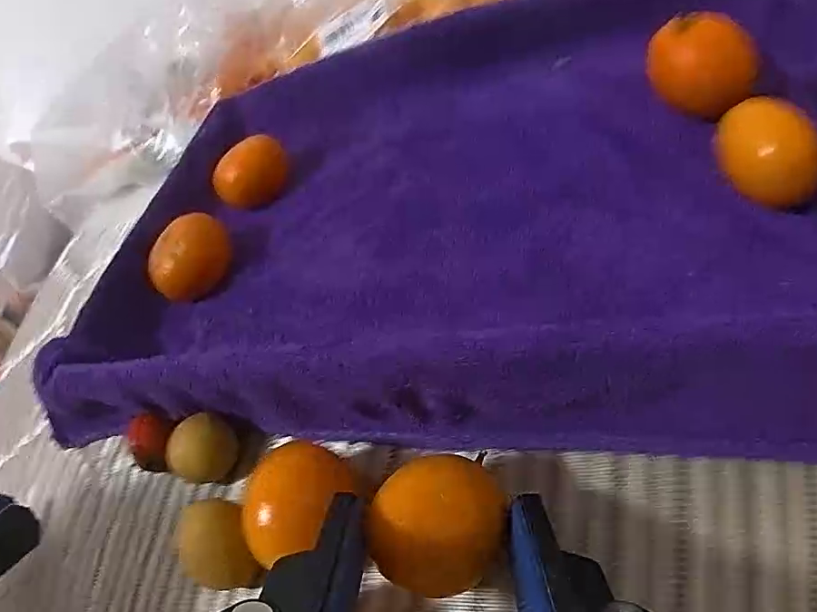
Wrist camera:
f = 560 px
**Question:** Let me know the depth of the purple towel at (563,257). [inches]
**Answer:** The depth is 6.5 inches.

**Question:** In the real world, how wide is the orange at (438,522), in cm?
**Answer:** About 2.8 centimetres, judging by the image.

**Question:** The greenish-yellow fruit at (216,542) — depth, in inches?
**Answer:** Its depth is about 5.5 inches.

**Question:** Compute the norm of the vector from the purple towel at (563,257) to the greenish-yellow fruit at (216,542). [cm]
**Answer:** Looks like 13.1 centimetres.

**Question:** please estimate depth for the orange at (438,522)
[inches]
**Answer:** 4.1 inches or so.

